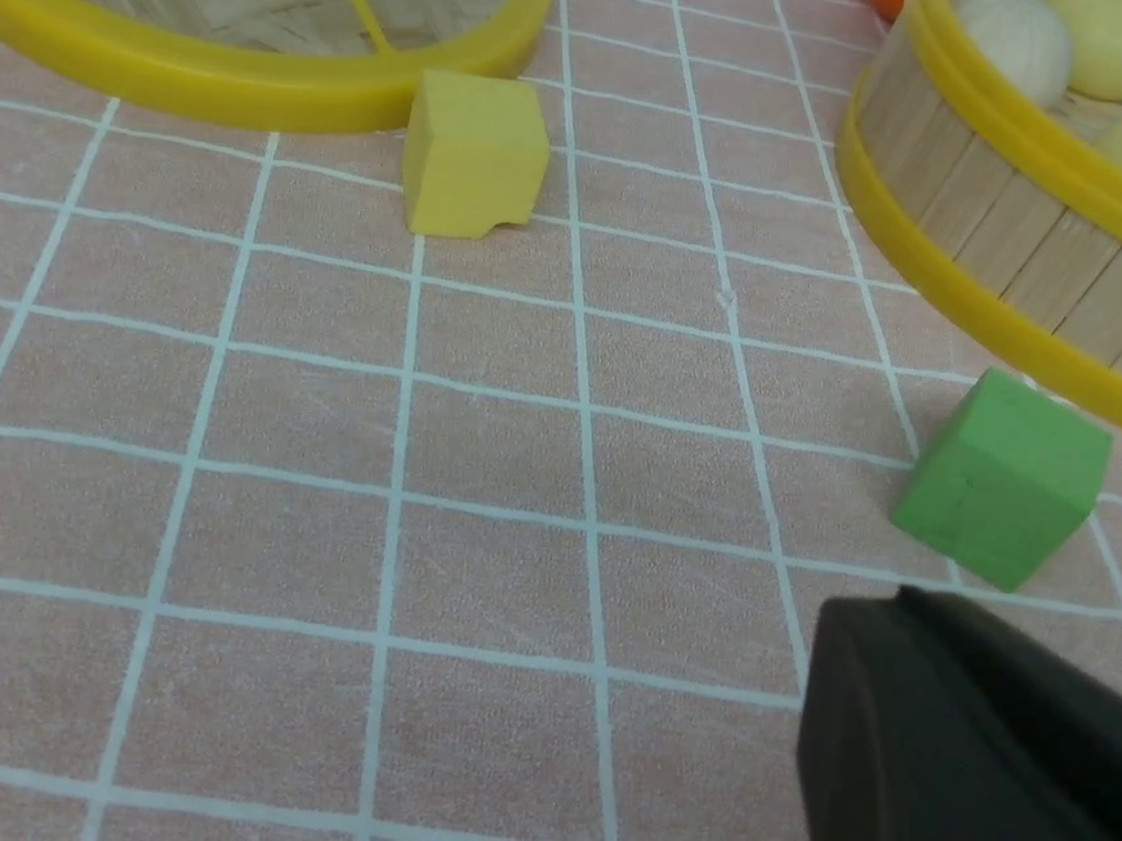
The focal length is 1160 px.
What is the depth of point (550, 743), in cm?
25.2
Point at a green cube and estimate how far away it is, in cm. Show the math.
Location: (1002, 480)
Opposite edges: (957, 564), (1055, 400)
Size in pixels = √((1055 − 957)² + (564 − 400)²) = 191 px
Actual size ≈ 5.0 cm
Distance = focal length × actual size ÷ size in pixels = 1160 × 5.0 ÷ 191 = 30.4 cm
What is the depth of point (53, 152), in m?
0.352
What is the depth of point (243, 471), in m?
0.285
